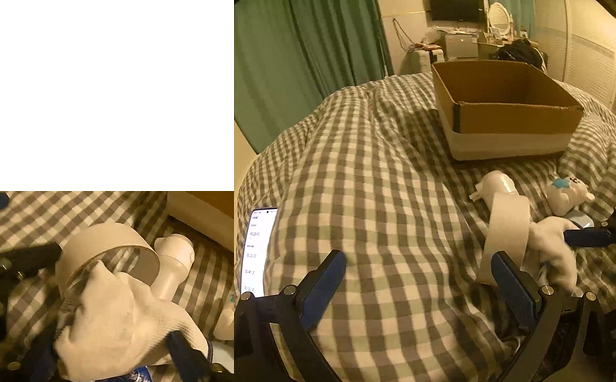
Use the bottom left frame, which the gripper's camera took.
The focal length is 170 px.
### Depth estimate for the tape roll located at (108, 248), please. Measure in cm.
Its depth is about 10.6 cm.

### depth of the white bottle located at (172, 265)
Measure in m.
Approximately 0.167 m.

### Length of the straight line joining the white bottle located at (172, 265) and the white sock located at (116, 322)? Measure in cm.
Around 10.1 cm.

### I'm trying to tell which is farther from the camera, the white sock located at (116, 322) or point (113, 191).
That's point (113, 191).

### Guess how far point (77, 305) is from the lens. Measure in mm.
I'd estimate 100 mm.

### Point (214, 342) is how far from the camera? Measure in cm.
Depth: 14.7 cm.

